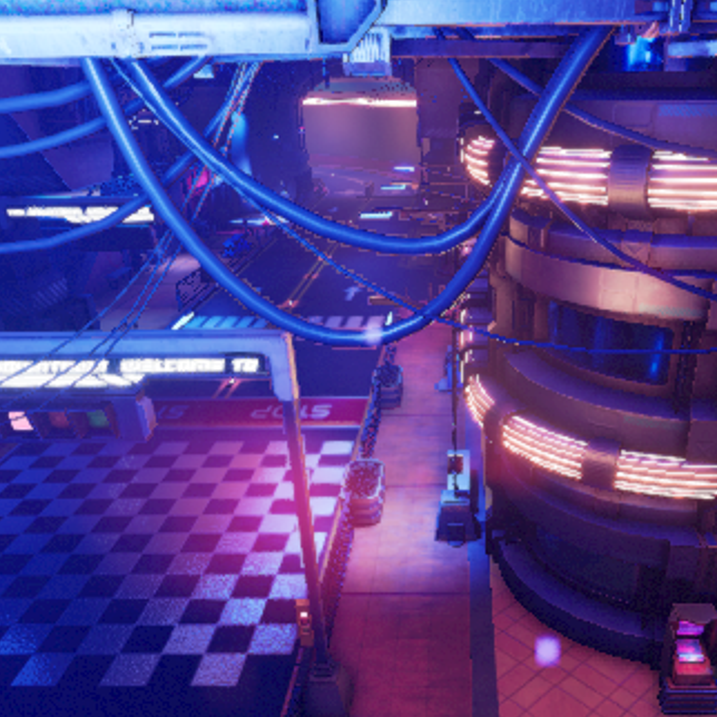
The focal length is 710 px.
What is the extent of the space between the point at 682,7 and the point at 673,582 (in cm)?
1036

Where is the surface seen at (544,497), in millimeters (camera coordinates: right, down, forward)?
(3736, 2818, 13610)

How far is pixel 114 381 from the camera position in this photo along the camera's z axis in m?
11.0

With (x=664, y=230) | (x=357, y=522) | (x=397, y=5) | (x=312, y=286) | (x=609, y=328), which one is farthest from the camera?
(x=312, y=286)

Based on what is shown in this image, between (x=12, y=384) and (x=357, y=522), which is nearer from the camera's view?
(x=12, y=384)

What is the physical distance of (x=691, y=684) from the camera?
11.5 m

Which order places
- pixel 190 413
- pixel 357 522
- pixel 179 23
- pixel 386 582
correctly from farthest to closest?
pixel 190 413 → pixel 357 522 → pixel 386 582 → pixel 179 23

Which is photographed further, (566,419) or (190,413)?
(190,413)

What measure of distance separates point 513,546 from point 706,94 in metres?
10.0

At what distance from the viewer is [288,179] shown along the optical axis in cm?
7415

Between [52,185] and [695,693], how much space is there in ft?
82.4

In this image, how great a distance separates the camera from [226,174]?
315 inches

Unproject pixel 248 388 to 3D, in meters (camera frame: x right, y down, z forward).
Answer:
(-4.16, 1.43, 28.95)

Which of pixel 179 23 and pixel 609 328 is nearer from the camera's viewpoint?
pixel 179 23

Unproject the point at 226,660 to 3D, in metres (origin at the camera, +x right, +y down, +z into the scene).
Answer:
(-2.72, 6.35, 14.49)

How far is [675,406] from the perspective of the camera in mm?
11291

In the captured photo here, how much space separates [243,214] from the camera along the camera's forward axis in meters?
68.8

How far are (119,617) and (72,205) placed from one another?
14.3 metres

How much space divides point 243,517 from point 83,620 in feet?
16.2

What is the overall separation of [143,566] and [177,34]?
48.9 feet

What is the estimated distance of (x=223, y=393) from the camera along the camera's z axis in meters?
28.7

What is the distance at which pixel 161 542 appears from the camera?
19.0 metres

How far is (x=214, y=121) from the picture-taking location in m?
8.44
